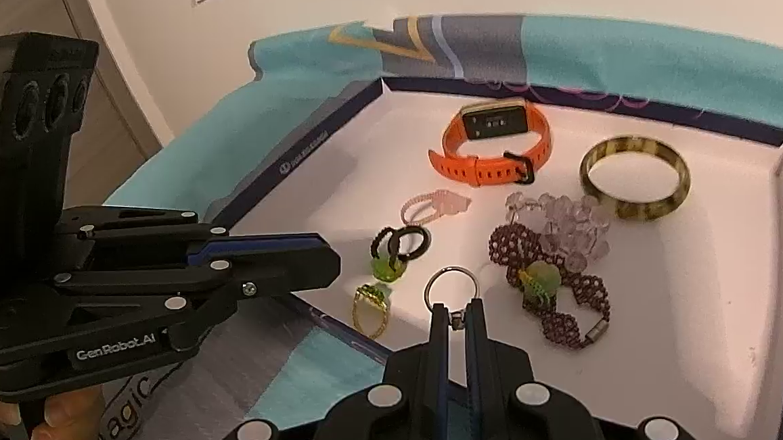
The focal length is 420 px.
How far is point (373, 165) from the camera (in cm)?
27.9
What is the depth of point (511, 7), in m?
0.326
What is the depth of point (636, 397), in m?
0.133
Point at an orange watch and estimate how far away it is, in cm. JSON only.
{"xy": [501, 116], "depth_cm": 25.8}
